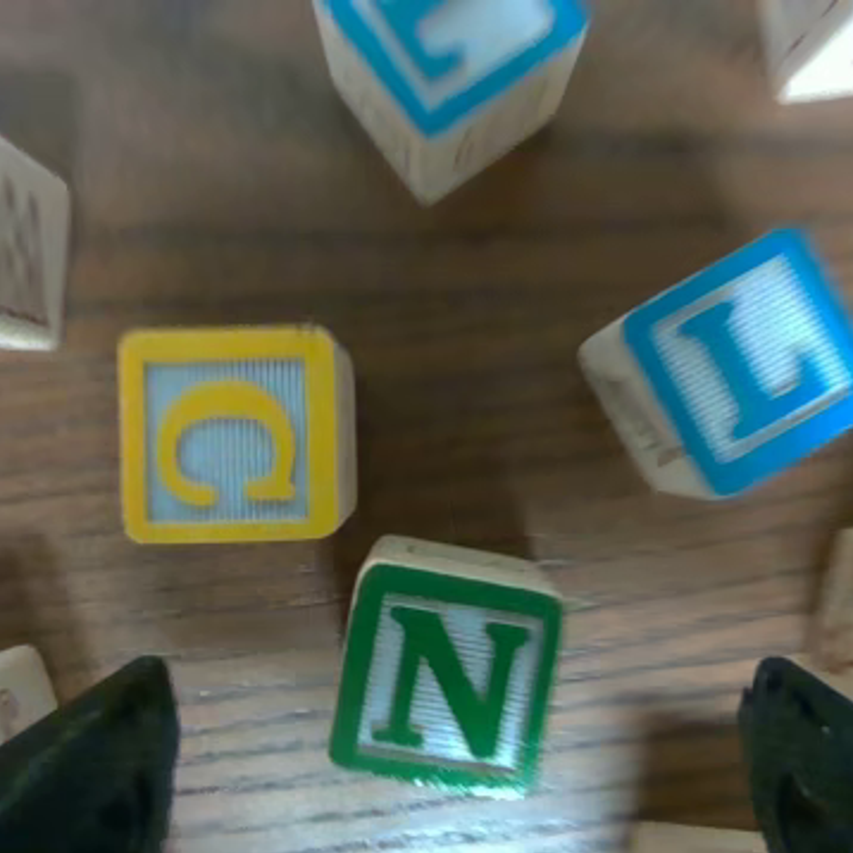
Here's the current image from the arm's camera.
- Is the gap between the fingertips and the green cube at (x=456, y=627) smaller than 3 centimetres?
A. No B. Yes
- B.
